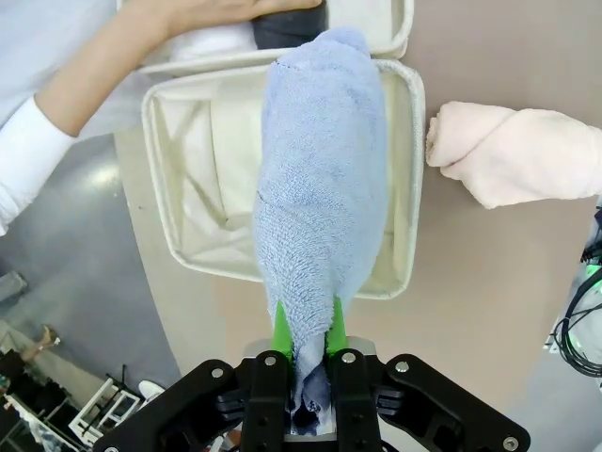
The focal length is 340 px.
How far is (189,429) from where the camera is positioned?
0.089 metres

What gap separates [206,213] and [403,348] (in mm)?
373

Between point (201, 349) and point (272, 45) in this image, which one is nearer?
point (272, 45)

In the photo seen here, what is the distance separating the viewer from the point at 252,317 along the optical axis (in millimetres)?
571

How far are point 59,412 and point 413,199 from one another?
537.2 centimetres

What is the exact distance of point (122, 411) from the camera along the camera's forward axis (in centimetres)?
259.4

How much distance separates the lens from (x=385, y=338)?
51.8 cm

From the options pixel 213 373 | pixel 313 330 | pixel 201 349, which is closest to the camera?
pixel 213 373

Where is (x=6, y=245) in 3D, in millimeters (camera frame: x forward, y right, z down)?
(2544, -2997, 152)

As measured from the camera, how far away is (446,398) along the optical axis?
0.086 meters

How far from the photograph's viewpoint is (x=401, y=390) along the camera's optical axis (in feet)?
0.316

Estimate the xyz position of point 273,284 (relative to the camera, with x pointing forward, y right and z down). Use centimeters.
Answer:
(14.1, -1.1, 2.3)

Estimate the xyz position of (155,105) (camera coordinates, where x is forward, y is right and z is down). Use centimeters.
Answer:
(33.7, -15.9, -13.7)

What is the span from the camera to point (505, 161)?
280 mm

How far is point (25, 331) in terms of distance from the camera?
3.311 meters

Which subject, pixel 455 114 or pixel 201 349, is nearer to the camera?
pixel 455 114

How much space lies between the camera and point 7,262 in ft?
8.792

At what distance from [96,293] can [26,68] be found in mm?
2424

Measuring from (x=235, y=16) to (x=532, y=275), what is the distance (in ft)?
1.618

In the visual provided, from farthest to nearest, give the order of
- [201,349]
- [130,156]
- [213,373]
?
[201,349] > [130,156] > [213,373]

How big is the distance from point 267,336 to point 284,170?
0.480 m

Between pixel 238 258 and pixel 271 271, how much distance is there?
0.271 m

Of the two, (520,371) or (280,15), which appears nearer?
(280,15)
